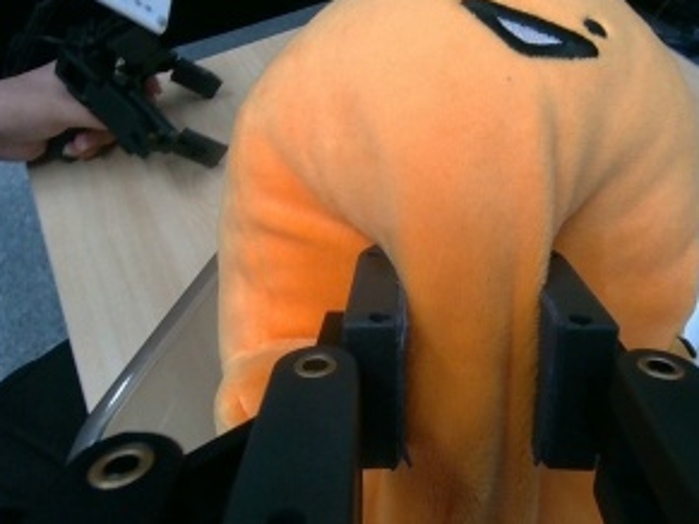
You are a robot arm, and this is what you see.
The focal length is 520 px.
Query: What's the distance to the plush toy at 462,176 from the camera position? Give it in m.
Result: Approximately 0.077 m
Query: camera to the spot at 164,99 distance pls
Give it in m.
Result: Approximately 0.515 m
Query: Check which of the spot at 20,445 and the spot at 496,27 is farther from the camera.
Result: The spot at 20,445
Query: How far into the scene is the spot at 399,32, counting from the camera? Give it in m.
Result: Approximately 0.084 m
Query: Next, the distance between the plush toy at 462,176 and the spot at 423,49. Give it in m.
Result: Approximately 0.022 m
